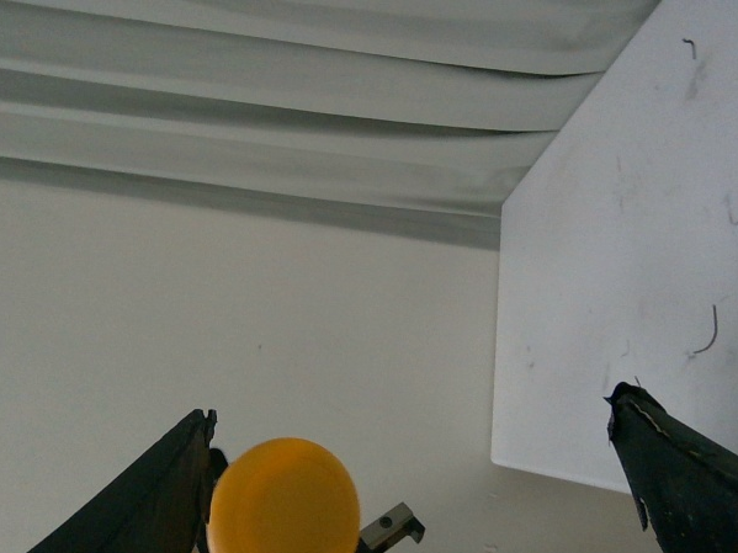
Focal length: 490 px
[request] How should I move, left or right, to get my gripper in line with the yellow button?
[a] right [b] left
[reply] [b] left
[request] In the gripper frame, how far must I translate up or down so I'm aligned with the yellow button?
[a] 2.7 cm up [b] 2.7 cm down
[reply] [b] 2.7 cm down
